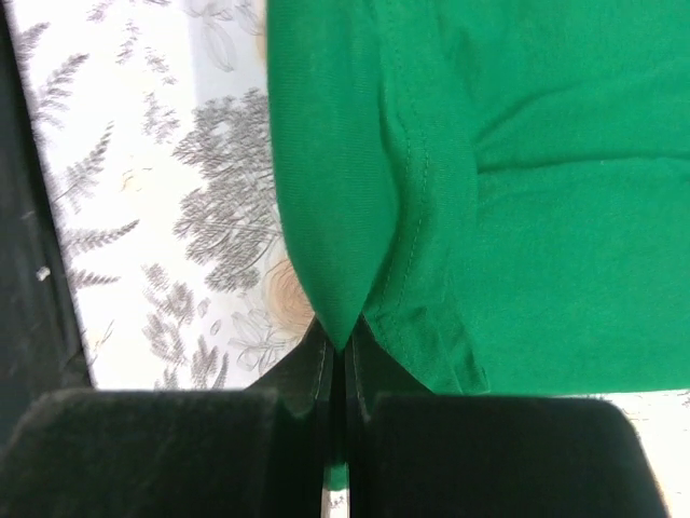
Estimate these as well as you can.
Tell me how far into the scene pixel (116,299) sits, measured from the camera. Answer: Approximately 19.0 cm
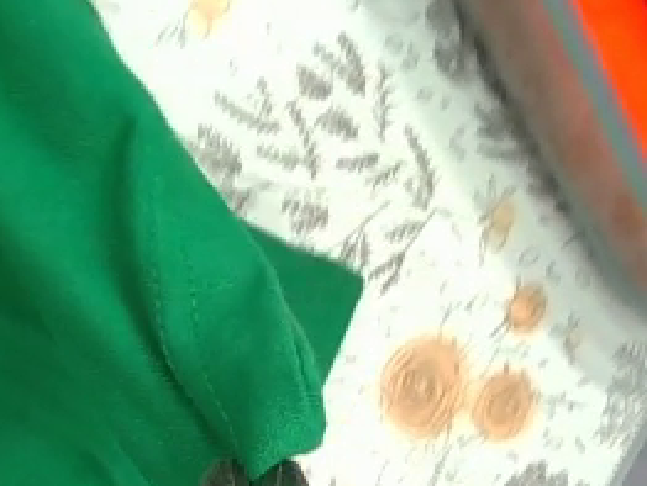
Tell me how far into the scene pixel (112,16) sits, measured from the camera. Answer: Approximately 29.3 cm
